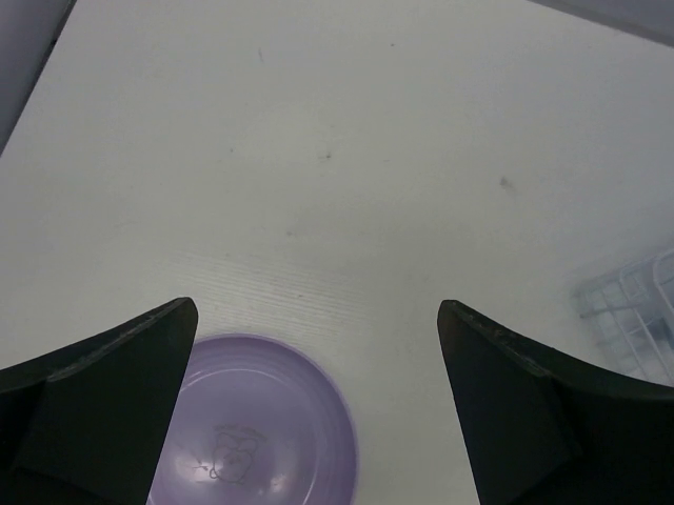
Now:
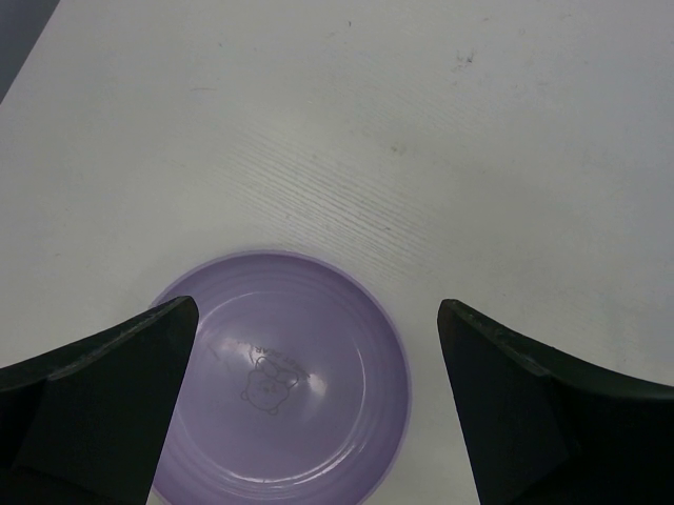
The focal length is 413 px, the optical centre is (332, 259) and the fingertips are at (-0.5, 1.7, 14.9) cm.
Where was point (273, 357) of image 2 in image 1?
[231, 430]
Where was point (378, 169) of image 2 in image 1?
[281, 252]
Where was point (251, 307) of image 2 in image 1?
[207, 390]
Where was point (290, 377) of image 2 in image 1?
[250, 444]
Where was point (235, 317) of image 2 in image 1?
[191, 404]
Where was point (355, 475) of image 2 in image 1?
out of view
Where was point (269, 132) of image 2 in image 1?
[185, 244]
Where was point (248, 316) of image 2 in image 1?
[205, 399]
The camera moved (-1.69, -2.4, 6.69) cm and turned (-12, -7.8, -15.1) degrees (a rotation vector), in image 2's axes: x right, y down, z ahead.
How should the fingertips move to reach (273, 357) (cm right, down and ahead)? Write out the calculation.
Match in image 1: (231, 430)
Lens distortion: small
Corrected for the turn = (231, 430) rotated by (12, 7.8, 15.1) degrees = (266, 311)
Disparity in y = 311 − 357 = -46 px
Pixels from centre = 311 − 259 = 52 px
Depth = (focal length × move down − pixels from centre × move ahead) ÷ disparity = (413 × (-2.4) − 52 × 6.69) ÷ (-46) = (-991.2 − 347.88) ÷ (-46) = -1339.08 ÷ (-46) = 29.1 cm
Right of the camera = (x − centre x) × depth ÷ focal length = (273 − 332) × 29.1 ÷ 413 = -4.2 cm
Down from the camera = (y − centre y) × depth ÷ focal length = (357 − 259) × 29.1 ÷ 413 = 6.9 cm
From the fingertips = (right, down, depth) − fingertips = (-4.2, 6.9, 29.1) − (-0.5, 1.7, 14.9) = (-3.7, 5.2, 14.2) cm
If I closed now, would that point be between the fingertips? no
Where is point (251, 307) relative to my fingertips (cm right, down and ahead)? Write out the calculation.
Match in image 1: (207, 390)
Lens distortion: small
Corrected for the turn = (207, 390) rotated by (12, 7.8, 15.1) degrees = (252, 271)
Disparity in y = 271 − 307 = -36 px
Pixels from centre = 271 − 259 = 12 px
Depth = (focal length × move down − pixels from centre × move ahead) ÷ disparity = (413 × (-2.4) − 12 × 6.69) ÷ (-36) = (-991.2 − 80.28) ÷ (-36) = -1071.48 ÷ (-36) = 29.8 cm
Right of the camera = (x − centre x) × depth ÷ focal length = (251 − 332) × 29.8 ÷ 413 = -5.8 cm
Down from the camera = (y − centre y) × depth ÷ focal length = (307 − 259) × 29.8 ÷ 413 = 3.5 cm
From the fingertips = (right, down, depth) − fingertips = (-5.8, 3.5, 29.8) − (-0.5, 1.7, 14.9) = (-5.3, 1.8, 14.9) cm
If I closed now, would that point be between the fingertips? no
